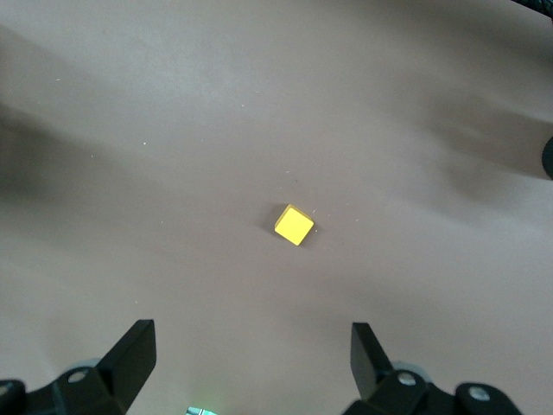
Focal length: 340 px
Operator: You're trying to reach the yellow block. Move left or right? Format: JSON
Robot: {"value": "right"}
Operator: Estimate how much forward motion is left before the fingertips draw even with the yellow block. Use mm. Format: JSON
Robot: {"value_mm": 413}
